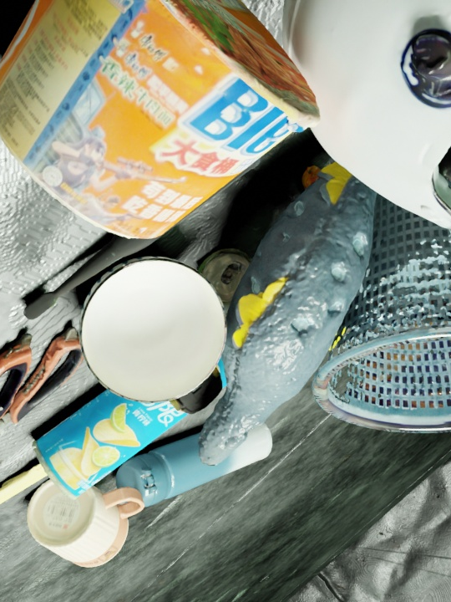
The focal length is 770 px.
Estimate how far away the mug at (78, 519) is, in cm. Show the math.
Edge pixels: (27, 508), (143, 508)
Actual span across the view ≈ 12.9 cm
Span in pixels = 143 − 27 = 116 px
Distance = focal length × actual span ÷ span in pixels = 770 × 12.9 ÷ 116 = 85.6 cm
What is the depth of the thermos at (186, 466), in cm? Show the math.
Edge pixels: (117, 486), (267, 426)
Actual span across the view ≈ 20.5 cm
Span in pixels = √((267 − 117)² + (486 − 426)²) = 162 px
Distance = focal length × actual span ÷ span in pixels = 770 × 20.5 ÷ 162 = 97.4 cm
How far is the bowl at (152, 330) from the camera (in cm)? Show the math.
Edge pixels: (80, 331), (226, 331)
Actual span across the view ≈ 11.9 cm
Span in pixels = 226 − 80 = 146 px
Distance = focal length × actual span ÷ span in pixels = 770 × 11.9 ÷ 146 = 62.8 cm
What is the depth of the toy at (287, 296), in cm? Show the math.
Edge pixels: (351, 175), (207, 465)
Actual span across the view ≈ 27.4 cm
Span in pixels = √((351 − 207)² + (465 − 175)²) = 324 px
Distance = focal length × actual span ÷ span in pixels = 770 × 27.4 ÷ 324 = 65.1 cm
